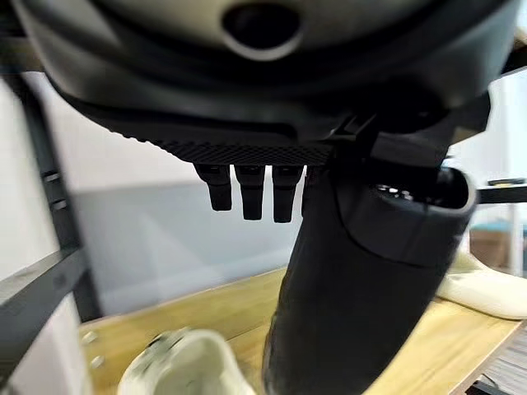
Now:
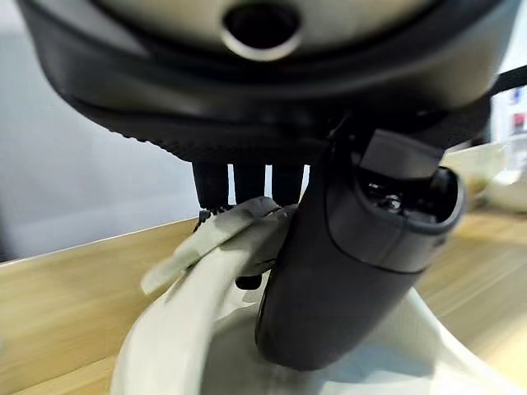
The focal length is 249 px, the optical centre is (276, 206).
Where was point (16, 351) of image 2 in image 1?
[130, 361]
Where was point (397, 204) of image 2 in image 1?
on the gripper
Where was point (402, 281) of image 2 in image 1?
on the gripper
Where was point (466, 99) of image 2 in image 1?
on the gripper
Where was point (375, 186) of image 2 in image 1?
on the gripper
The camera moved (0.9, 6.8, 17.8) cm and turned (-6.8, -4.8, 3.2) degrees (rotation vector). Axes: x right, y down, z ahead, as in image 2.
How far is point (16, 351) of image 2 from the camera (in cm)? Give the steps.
In image 1: (130, 361)
Lens distortion: too large to triangulate
Depth: about 12.8 cm
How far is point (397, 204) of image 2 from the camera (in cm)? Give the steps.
In image 1: it moves with the camera, so can't triangulate
Depth: about 5.1 cm
